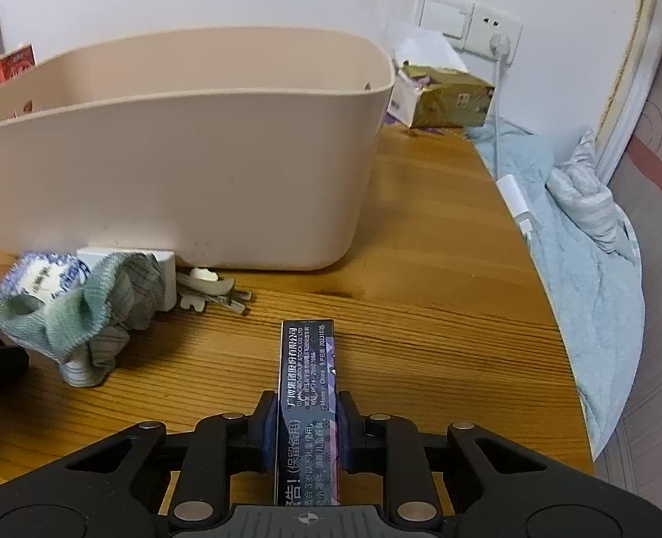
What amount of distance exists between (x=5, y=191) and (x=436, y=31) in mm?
579

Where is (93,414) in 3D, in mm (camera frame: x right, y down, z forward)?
(-117, 69, 151)

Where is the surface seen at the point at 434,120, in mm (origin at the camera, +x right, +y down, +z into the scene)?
(126, -182, 425)

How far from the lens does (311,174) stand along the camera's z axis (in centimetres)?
16.9

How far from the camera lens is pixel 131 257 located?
0.144 metres

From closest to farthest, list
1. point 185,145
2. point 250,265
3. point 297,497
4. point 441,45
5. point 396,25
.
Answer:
point 297,497, point 185,145, point 250,265, point 441,45, point 396,25

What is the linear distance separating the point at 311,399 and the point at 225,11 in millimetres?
598

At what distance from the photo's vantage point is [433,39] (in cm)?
45.2

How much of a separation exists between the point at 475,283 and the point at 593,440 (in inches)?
12.01

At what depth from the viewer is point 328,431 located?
118 mm

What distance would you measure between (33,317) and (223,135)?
0.113m

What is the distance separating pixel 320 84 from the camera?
0.307 metres

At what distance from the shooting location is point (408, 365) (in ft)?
0.637

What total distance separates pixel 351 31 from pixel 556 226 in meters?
0.408

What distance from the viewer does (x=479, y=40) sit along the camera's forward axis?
48.8 centimetres

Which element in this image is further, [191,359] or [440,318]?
[440,318]

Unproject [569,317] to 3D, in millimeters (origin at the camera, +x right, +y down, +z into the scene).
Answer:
(282, 48, 381)

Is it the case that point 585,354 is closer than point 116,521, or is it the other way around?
point 116,521

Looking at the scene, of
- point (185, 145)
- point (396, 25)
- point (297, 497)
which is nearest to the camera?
point (297, 497)

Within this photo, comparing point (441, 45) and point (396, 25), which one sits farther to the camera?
point (396, 25)

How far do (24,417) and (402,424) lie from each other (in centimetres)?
19.0

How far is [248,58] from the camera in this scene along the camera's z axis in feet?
0.961

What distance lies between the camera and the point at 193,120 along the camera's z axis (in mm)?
141
